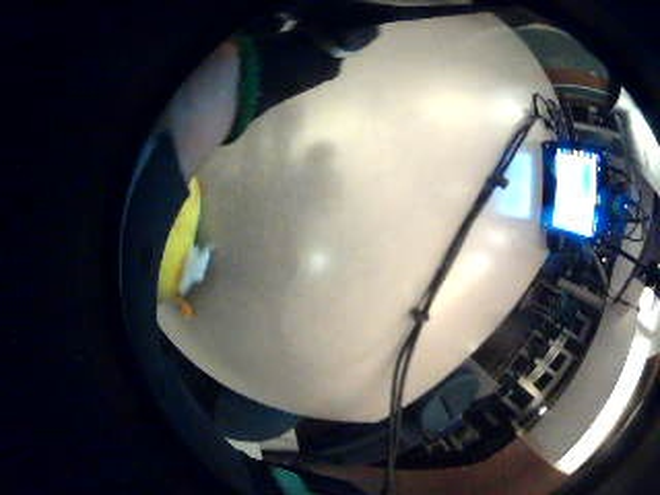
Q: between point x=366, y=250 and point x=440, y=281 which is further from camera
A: Point x=440, y=281.
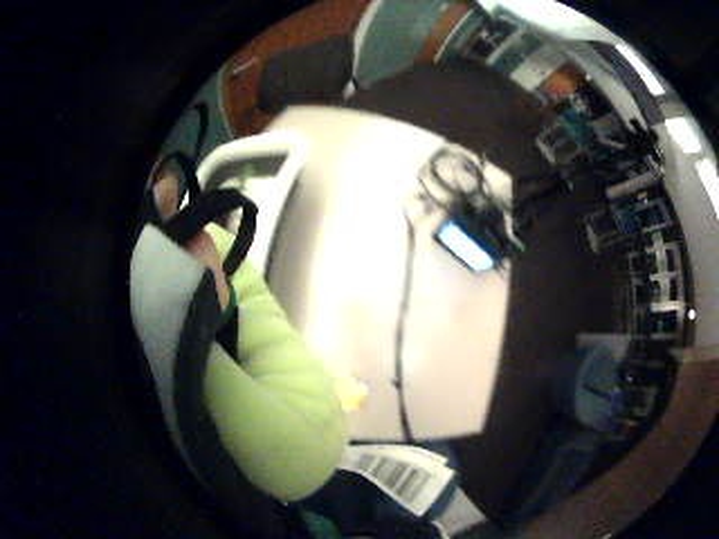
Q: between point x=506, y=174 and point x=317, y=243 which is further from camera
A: Point x=506, y=174.
